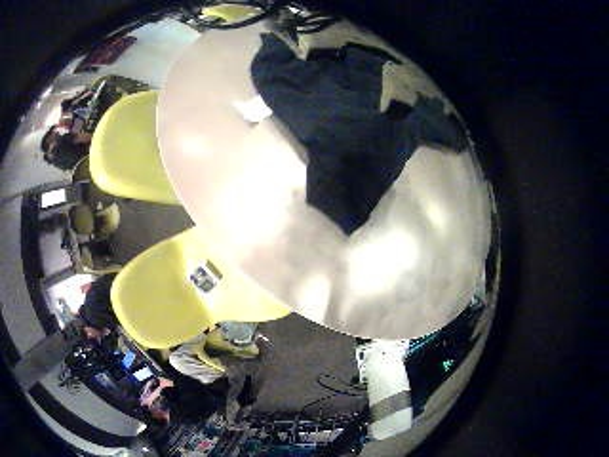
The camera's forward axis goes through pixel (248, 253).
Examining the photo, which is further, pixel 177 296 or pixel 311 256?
pixel 177 296

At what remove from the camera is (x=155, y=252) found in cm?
54.6

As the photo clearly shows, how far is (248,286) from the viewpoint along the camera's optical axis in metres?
0.594

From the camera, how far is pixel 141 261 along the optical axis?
49.9 centimetres

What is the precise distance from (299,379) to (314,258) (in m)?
1.913

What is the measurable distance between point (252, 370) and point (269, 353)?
363 millimetres

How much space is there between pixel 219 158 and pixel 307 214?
132 mm

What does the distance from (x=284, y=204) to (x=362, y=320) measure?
189mm

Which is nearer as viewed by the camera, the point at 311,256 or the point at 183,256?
the point at 311,256

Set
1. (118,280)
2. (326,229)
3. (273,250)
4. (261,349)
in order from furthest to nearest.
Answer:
(261,349), (118,280), (273,250), (326,229)

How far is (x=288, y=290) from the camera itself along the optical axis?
0.181 meters

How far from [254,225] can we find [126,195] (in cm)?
34.6

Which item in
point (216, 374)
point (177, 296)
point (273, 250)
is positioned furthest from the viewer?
point (216, 374)

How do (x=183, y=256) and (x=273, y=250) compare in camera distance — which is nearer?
(x=273, y=250)

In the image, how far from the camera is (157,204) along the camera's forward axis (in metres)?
1.321

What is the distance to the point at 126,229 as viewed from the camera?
5.642 ft

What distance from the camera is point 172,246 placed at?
0.608 metres

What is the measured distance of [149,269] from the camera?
0.532 meters

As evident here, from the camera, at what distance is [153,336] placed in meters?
0.477

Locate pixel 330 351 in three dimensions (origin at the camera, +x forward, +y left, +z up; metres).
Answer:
(1.030, -0.756, -0.903)

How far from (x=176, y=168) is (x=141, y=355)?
1502mm

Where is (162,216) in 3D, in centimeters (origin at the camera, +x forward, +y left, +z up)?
(132.9, 89.3, 39.3)

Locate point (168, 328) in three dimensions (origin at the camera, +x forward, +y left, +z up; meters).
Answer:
(0.539, 0.355, -0.335)
